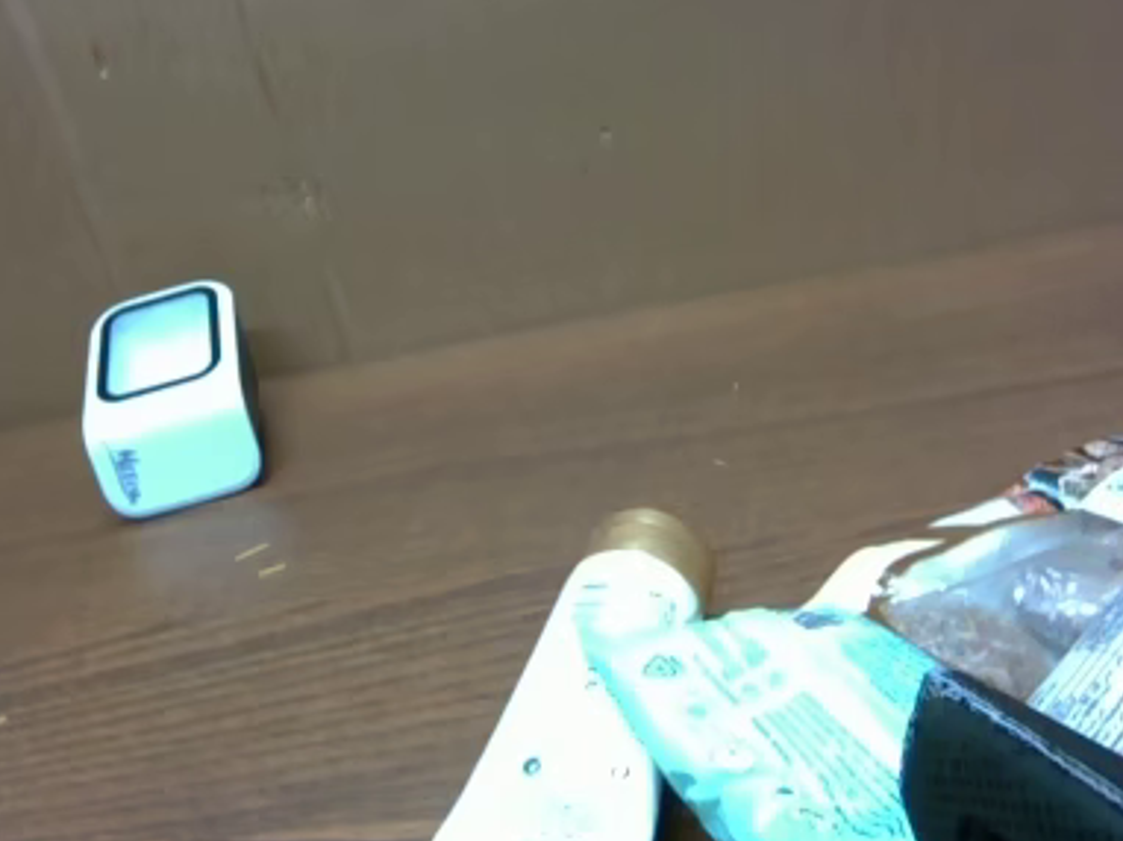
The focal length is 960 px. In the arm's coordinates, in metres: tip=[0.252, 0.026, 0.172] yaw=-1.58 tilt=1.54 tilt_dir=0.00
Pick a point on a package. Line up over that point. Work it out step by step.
Package: at (762, 695)
Going straight down, the gripper lands: below the image
Error right in the image: about 0.056 m
Error up in the image: about 0.120 m
Image right, in the arm's axes = (cos(yaw), sin(yaw)) = (cos(-1.58), sin(-1.58)) = (-0.009, -1.000)
Image up, in the arm's axes = (-sin(yaw), cos(yaw)) = (1.000, -0.009)
Move = error right * image right + error up * image up = 0.056 * (-0.009, -1.000) + 0.120 * (1.000, -0.009) = (0.119, -0.057) m
Goal = tip + move = (0.252, 0.026) + (0.119, -0.057) = (0.371, -0.031) m
Length of the move = sqrt(0.119^2 + (-0.057)^2) = 0.132 m
Lined up before moving (within 0.02 m)? 0.132 >= 0.02, so no
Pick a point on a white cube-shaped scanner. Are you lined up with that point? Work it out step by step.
White cube-shaped scanner: at (169, 413)
Going straight down, the gripper lands: below the image
Error right in the image: about -0.186 m
Error up in the image: about 0.381 m
Image right, in the arm's axes = (cos(yaw), sin(yaw)) = (cos(-1.58), sin(-1.58)) = (-0.009, -1.000)
Image up, in the arm's axes = (-sin(yaw), cos(yaw)) = (1.000, -0.009)
Move = error right * image right + error up * image up = -0.186 * (-0.009, -1.000) + 0.381 * (1.000, -0.009) = (0.383, 0.183) m
Goal = tip + move = (0.252, 0.026) + (0.383, 0.183) = (0.635, 0.209) m
Length of the move = sqrt(0.383^2 + 0.183^2) = 0.424 m
Lined up (within 0.02 m)? 0.424 >= 0.02, so no
